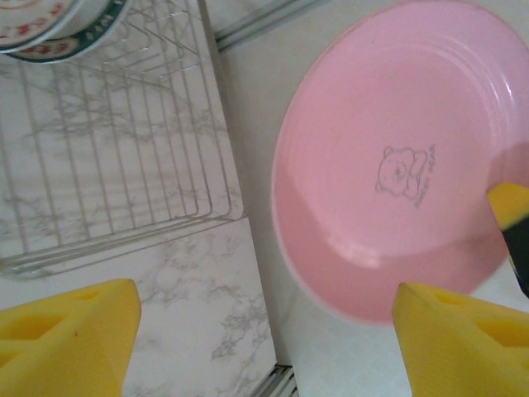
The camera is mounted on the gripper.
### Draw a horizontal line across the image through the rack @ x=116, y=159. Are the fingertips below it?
yes

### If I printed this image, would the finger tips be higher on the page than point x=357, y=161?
no

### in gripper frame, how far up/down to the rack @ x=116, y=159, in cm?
down: 8.9 centimetres

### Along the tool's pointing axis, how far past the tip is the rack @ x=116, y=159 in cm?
around 31.3 centimetres

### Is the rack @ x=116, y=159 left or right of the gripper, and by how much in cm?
left: 19.5 centimetres

